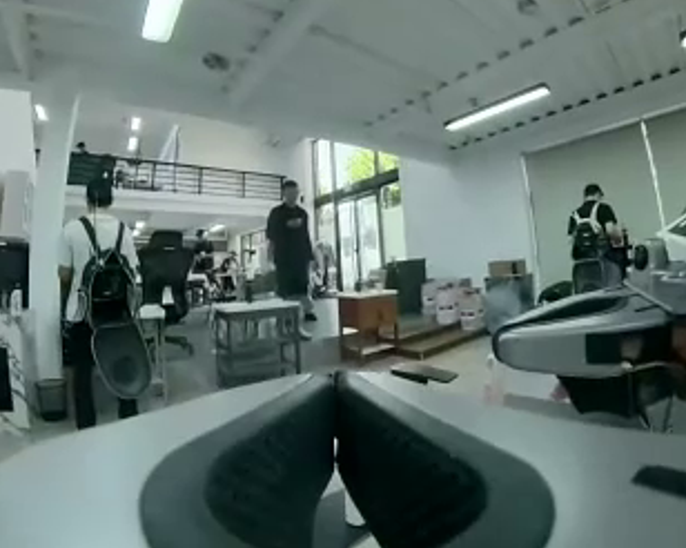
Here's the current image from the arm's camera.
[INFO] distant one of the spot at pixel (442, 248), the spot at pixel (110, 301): the spot at pixel (442, 248)
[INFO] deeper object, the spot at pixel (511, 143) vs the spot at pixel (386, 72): the spot at pixel (511, 143)
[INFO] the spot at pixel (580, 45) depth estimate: 2.4 metres
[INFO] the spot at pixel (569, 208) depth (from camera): 4.7 metres
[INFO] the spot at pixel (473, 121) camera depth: 3.5 metres
